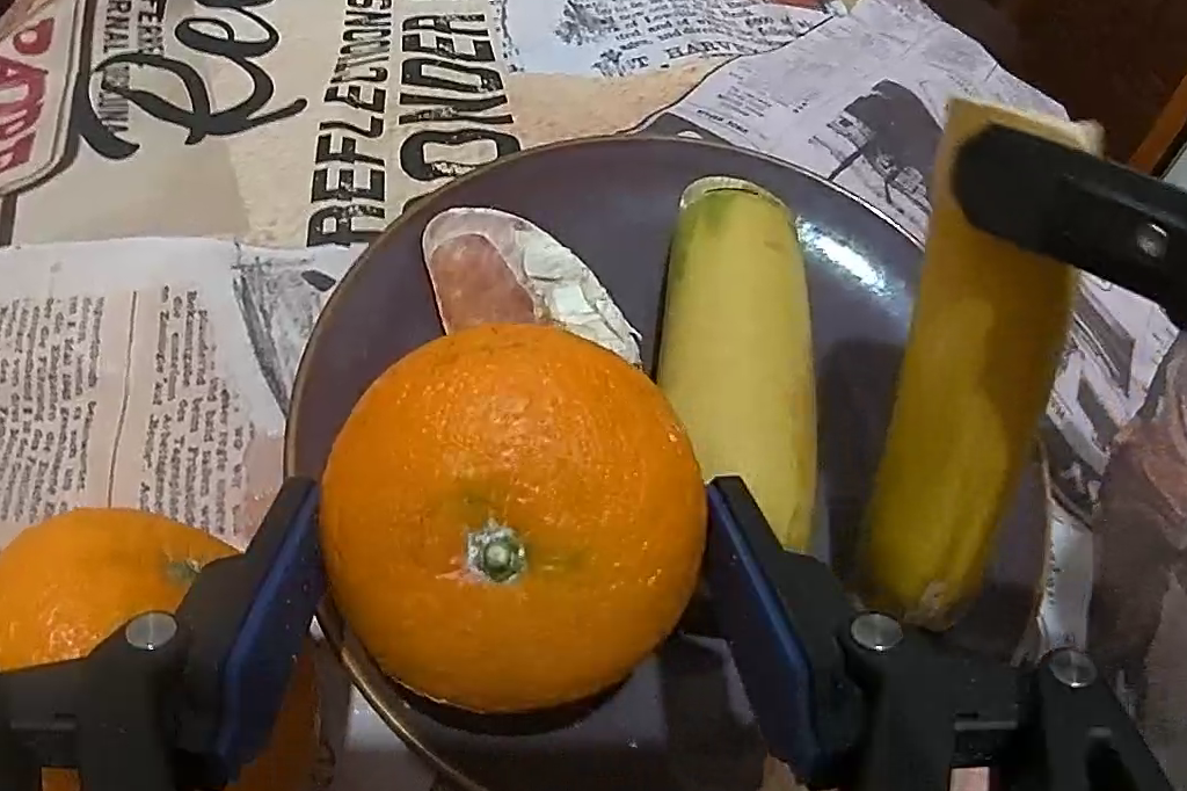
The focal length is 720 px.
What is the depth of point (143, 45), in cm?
29.1
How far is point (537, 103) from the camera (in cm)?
26.4
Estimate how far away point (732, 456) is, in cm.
13.6
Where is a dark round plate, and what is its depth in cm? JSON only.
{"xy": [662, 767], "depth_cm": 12.0}
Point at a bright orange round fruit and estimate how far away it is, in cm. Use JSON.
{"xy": [514, 490], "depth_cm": 9.3}
